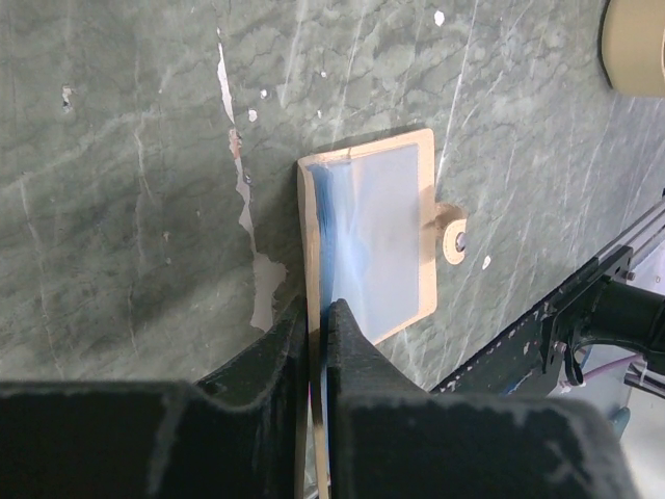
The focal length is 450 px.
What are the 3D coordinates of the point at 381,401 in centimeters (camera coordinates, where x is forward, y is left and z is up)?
(3.4, -0.4, -1.2)

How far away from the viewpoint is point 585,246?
0.428 m

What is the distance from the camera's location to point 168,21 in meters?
0.135

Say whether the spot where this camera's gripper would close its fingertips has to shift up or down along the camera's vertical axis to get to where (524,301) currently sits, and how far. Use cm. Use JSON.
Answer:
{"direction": "down", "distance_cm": 2.5}

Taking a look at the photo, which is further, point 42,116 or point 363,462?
point 42,116

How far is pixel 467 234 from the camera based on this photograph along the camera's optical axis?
0.913 feet

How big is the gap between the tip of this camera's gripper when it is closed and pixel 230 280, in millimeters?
44

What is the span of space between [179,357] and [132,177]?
0.226ft

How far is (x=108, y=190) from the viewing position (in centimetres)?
13.7

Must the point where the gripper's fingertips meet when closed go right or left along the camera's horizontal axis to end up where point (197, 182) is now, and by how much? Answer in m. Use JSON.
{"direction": "left", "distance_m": 0.043}

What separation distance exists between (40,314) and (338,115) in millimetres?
128

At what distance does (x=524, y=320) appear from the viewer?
374 millimetres

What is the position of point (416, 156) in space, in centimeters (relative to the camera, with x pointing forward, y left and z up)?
(21.9, -4.1, 4.5)

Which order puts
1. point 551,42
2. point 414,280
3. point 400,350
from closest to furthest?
point 414,280 → point 400,350 → point 551,42

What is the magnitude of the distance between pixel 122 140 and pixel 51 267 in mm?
43

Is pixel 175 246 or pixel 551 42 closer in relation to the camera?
pixel 175 246

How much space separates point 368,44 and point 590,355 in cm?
49.7

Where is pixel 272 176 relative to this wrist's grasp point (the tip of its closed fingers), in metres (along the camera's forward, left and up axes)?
(0.025, 0.020, 0.047)

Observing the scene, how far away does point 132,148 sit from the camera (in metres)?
0.138

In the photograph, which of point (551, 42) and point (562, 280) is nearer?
point (551, 42)

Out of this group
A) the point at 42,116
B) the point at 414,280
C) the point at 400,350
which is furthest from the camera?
the point at 400,350

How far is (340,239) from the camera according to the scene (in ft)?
0.656

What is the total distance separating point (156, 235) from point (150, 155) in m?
0.026

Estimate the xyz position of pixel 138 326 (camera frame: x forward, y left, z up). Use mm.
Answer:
(154, 66, -27)

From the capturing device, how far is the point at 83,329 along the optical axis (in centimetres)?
14.3

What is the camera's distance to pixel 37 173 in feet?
0.407
